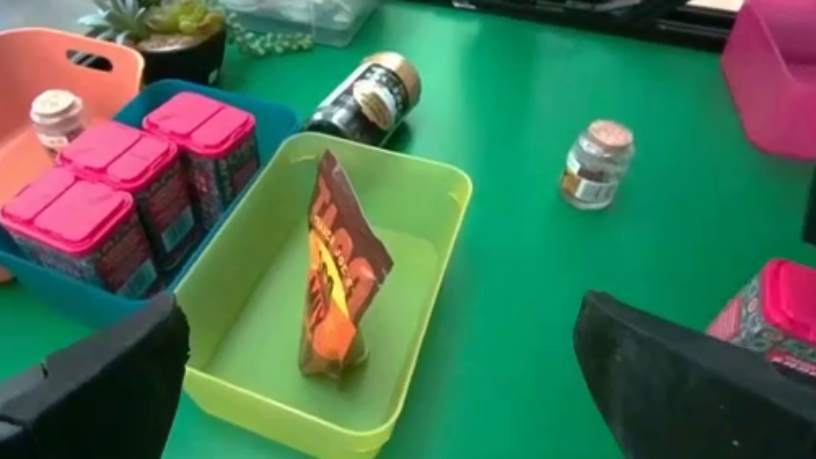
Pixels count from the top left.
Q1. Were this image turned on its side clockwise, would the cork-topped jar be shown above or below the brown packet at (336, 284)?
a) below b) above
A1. a

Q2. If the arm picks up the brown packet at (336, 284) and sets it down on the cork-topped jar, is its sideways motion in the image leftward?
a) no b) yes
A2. a

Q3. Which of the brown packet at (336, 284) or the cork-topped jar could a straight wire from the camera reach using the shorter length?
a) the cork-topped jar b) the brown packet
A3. b

